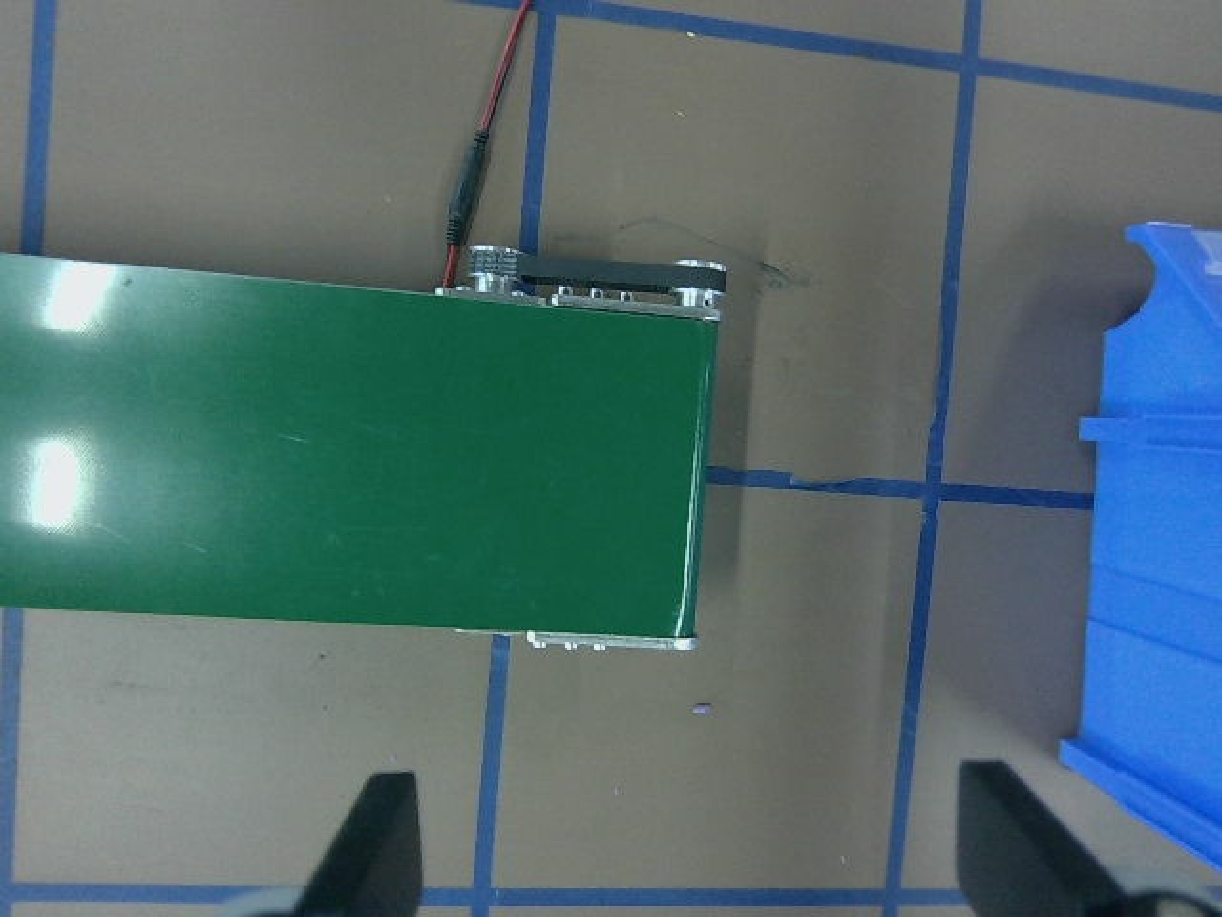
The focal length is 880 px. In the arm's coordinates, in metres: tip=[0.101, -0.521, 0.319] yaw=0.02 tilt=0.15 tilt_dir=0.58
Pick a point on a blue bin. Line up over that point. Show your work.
Blue bin: at (1148, 744)
Where the gripper would land: (573, 581)
Offset right in the picture ≈ 0.304 m
Offset up in the picture ≈ -0.101 m
Picture right, in the arm's axes = (cos(yaw), sin(yaw)) = (cos(0.02), sin(0.02)) = (1.000, 0.020)
Picture up, in the arm's axes = (-sin(yaw), cos(yaw)) = (-0.020, 1.000)
Move = offset right × picture right + offset up × picture up = 0.304 × (1.000, 0.020) + (-0.101) × (-0.020, 1.000) = (0.306, -0.095) m
Goal = tip + move = (0.101, -0.521) + (0.306, -0.095) = (0.407, -0.616) m
Distance to move = √(0.306² + (-0.095)²) = 0.320 m
Lined up before the move (within 0.02 m)? 0.320 ≥ 0.02, so no
